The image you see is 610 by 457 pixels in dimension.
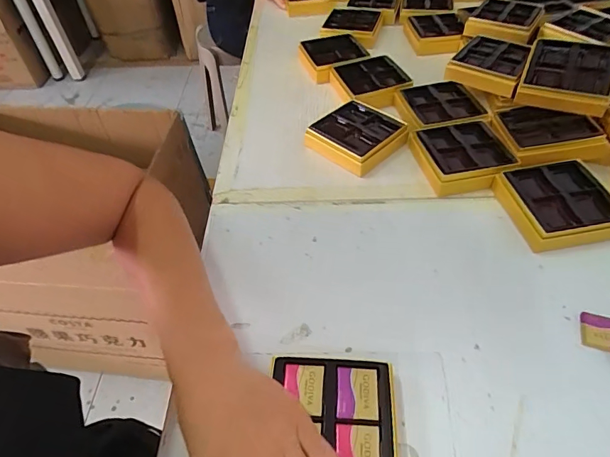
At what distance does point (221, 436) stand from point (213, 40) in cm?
151.0

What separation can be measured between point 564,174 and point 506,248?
12.4 centimetres

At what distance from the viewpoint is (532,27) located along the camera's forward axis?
2.172ft

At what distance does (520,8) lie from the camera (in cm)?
69.6

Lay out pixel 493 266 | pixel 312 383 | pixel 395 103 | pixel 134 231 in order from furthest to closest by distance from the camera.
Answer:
pixel 395 103
pixel 493 266
pixel 134 231
pixel 312 383

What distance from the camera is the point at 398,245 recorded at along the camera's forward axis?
0.446 meters

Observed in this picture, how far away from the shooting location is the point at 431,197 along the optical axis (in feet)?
1.630

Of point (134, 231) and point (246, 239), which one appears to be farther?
point (246, 239)

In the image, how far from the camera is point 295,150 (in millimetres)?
583

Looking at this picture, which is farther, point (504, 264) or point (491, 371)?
point (504, 264)

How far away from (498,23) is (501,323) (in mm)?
516

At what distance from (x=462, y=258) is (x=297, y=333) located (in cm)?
18.6

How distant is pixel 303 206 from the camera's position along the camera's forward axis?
1.624 feet

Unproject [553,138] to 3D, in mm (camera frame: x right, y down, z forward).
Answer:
(286, -104, 485)

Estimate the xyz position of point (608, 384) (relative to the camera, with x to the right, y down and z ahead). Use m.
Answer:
(0.247, 0.127, 0.343)

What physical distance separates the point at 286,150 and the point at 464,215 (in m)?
0.253

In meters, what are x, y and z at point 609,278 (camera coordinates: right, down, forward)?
(0.296, 0.049, 0.411)

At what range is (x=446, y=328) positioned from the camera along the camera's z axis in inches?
15.10

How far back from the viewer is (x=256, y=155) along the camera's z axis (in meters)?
0.594

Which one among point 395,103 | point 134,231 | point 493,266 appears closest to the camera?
point 134,231

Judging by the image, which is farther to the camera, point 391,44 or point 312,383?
point 391,44

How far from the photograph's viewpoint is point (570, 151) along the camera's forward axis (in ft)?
1.572

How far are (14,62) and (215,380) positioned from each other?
274.9cm
